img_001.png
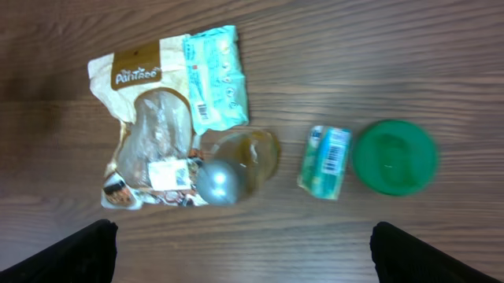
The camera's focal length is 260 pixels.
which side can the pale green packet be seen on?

right

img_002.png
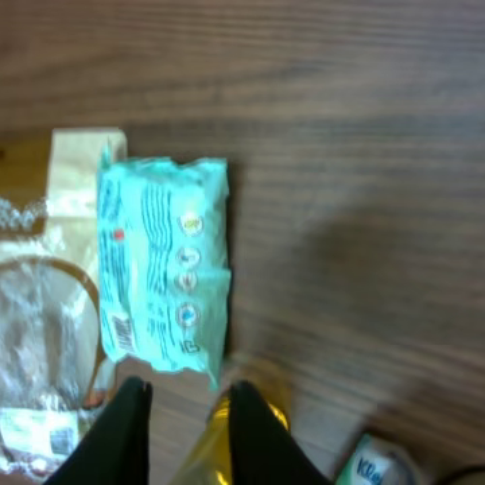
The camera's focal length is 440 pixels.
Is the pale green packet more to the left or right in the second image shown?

left

